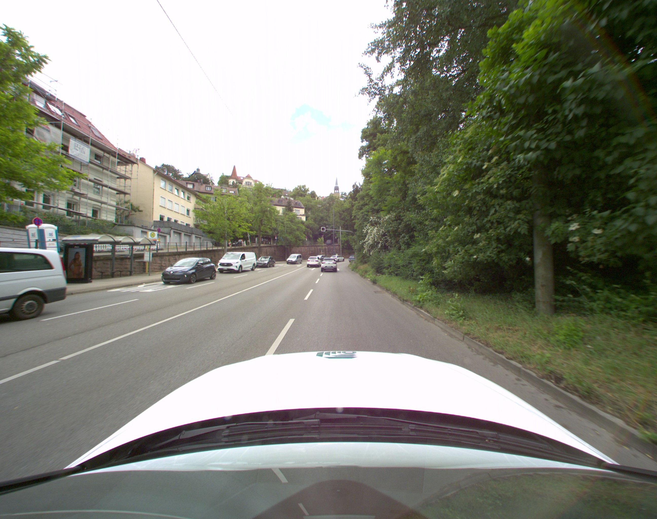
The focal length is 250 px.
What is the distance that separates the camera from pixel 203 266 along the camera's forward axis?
1565 centimetres

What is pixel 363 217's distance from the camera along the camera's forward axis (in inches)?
977

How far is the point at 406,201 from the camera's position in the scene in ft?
38.5

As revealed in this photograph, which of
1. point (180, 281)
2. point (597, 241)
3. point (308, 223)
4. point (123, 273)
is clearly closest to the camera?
point (597, 241)

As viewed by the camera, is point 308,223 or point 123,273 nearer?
point 123,273

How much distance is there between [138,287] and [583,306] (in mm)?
16875

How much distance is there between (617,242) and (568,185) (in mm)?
1659

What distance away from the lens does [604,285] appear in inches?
173

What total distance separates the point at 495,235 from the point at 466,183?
1.41 metres

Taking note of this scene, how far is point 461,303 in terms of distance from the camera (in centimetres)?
553

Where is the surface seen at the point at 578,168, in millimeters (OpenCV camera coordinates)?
(3732, -1342, 3744)

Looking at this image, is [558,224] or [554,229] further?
[554,229]

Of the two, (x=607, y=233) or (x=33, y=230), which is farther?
(x=33, y=230)

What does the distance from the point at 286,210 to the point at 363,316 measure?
7641 centimetres

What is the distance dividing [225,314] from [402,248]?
9.55 metres

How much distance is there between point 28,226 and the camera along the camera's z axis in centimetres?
1824

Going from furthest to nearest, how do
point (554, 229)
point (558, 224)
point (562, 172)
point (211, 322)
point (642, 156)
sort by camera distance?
point (211, 322)
point (554, 229)
point (558, 224)
point (562, 172)
point (642, 156)

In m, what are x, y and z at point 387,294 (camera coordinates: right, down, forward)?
(2.34, 1.55, 10.52)

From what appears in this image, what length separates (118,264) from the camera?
1769 cm

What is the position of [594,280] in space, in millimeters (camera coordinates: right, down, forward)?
(4349, 367, 4090)

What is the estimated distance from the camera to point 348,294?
35.7ft

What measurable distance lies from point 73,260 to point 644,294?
42.9 feet

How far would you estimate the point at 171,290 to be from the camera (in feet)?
39.2
